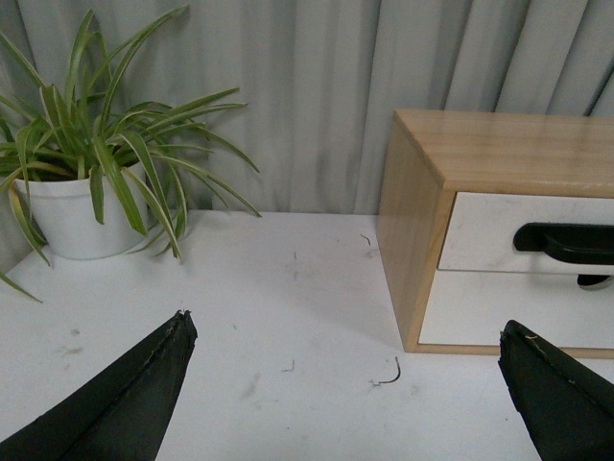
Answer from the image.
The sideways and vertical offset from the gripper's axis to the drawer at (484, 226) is 14.9cm right and 9.2cm down.
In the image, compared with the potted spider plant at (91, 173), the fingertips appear lower.
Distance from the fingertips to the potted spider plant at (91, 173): 44.0cm.
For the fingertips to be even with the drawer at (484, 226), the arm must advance 22.0cm.
